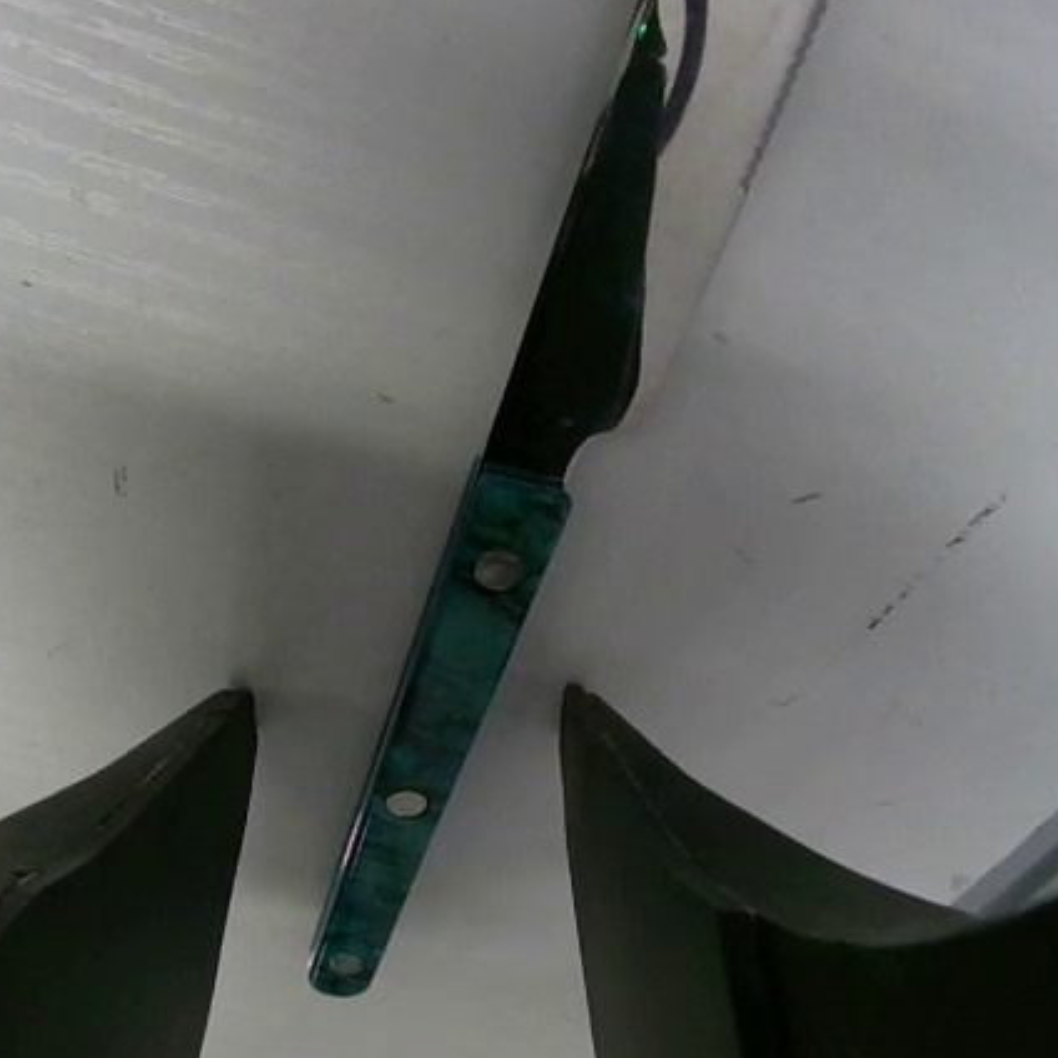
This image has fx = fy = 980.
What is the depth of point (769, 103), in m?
0.098
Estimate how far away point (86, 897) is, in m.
0.077
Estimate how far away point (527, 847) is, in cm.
17.2
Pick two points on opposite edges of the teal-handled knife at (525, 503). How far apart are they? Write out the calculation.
True span ≈ 1.3 cm
Opposite edges: (468, 483), (564, 518)
Span in the image = sqrt((564 - 468)^2 + (518 - 483)^2) = 102 px
